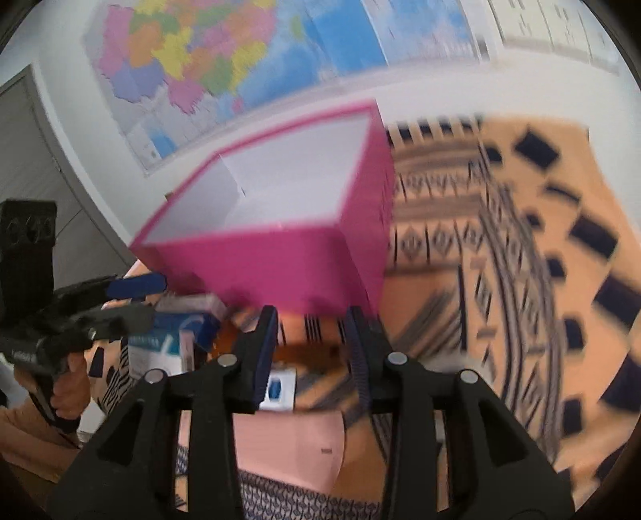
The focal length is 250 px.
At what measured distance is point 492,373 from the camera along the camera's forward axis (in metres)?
0.11

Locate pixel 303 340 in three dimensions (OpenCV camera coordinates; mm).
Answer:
(-6, 76, 200)

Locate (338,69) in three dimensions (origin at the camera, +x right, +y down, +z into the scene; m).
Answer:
(0.040, -0.262, 0.284)

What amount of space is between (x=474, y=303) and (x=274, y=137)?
13.40 inches

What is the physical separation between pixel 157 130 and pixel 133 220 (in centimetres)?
72.9

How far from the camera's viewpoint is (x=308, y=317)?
21.7 cm

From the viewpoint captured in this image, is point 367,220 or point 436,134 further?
point 436,134

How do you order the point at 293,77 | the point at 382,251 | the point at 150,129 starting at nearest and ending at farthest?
the point at 382,251
the point at 293,77
the point at 150,129

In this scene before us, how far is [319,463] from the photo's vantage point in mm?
113

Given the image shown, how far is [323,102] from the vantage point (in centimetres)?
33.3

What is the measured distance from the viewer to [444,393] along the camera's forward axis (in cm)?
6.1

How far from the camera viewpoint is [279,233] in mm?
138

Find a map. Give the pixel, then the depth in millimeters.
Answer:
(224, 59), 316 millimeters

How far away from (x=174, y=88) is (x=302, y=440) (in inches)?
24.37

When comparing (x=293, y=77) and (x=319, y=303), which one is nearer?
(x=319, y=303)

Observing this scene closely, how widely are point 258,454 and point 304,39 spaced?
468 mm

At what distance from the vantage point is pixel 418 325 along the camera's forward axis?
16.8 cm

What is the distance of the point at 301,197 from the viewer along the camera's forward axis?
36.6cm
